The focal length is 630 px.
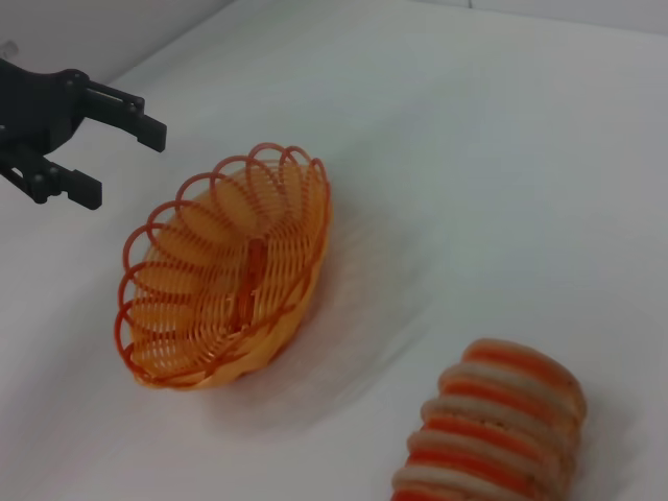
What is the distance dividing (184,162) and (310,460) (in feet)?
1.108

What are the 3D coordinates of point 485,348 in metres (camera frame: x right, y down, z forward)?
(0.058, 0.038, 0.253)

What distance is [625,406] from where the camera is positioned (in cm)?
25.0

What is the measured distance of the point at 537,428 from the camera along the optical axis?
229 mm

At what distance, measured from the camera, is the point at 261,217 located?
39.5cm

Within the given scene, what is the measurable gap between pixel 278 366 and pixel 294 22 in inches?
18.73

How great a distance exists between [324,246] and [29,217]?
362 millimetres

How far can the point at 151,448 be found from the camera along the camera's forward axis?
0.327 meters

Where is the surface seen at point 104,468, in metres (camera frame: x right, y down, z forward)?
(-0.122, 0.112, 0.329)

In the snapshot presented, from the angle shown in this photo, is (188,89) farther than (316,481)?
Yes

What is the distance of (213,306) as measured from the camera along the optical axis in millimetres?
357

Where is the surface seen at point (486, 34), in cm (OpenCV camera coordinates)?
(11.7, -17.4, 51.0)

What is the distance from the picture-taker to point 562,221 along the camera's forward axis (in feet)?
1.093

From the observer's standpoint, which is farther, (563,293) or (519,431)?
(563,293)

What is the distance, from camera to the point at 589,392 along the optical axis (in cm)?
26.0

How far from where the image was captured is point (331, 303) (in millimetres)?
354

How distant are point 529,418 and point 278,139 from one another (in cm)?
34.5

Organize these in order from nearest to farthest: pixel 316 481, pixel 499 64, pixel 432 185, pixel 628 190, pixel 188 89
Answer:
pixel 316 481 < pixel 628 190 < pixel 432 185 < pixel 499 64 < pixel 188 89

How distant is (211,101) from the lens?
62.4cm

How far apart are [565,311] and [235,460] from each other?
0.555 feet

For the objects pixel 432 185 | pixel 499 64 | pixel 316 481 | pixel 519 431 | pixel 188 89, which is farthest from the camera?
pixel 188 89

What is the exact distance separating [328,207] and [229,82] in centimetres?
33.6

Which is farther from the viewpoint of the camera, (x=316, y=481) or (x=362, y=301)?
(x=362, y=301)
